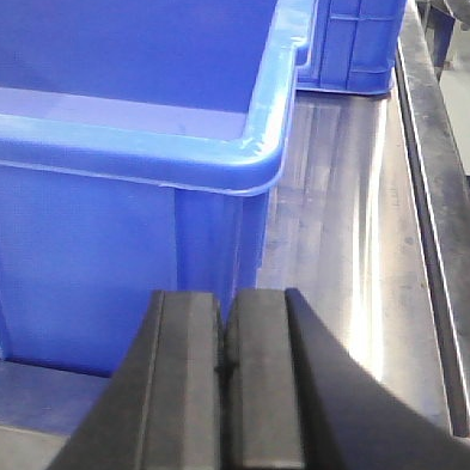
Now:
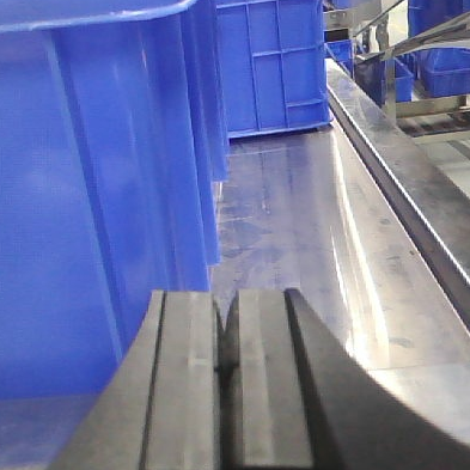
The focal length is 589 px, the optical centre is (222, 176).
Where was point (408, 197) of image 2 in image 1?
[434, 230]
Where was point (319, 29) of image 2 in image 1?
[402, 2]
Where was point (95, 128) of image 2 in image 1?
[191, 238]
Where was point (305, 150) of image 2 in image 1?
[357, 120]
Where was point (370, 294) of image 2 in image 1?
[376, 325]
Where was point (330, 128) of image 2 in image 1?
[388, 97]
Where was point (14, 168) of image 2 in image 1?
[125, 247]
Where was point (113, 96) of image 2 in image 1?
[210, 223]
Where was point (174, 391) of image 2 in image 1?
moved
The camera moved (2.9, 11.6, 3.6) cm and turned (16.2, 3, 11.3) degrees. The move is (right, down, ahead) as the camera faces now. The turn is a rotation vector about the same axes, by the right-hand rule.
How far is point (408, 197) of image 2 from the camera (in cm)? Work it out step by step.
Match in image 1: (434, 230)
Lens distortion: small
With the camera's turn undone = (434, 230) rotated by (-16.2, -3, -11.3) degrees = (434, 361)
Shift in y = 361 - 197 = 164 px
Pixels from centre = 361 - 176 = 185 px
Depth = (focal length · move down - pixels from centre · move ahead) / shift = (589 · 11.6 - 185 · 3.6) / 164 = (6832.4 - 666) / 164 = 6166.4 / 164 = 37.6 cm
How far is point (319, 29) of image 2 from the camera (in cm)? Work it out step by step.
Match in image 1: (402, 2)
Lens distortion: small
With the camera's turn undone = (402, 2) rotated by (-16.2, -3, -11.3) degrees = (342, 147)
Shift in y = 147 - 29 = 118 px
Pixels from centre = 147 - 176 = -29 px
Depth = (focal length · move down - pixels from centre · move ahead) / shift = (589 · 11.6 - (-29) · 3.6) / 118 = (6832.4 - (-104.4)) / 118 = 6936.8 / 118 = 58.8 cm
